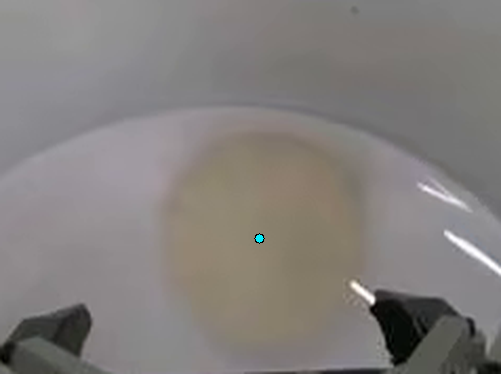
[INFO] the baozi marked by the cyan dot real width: 8.8 centimetres
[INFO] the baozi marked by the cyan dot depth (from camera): 29.6 centimetres
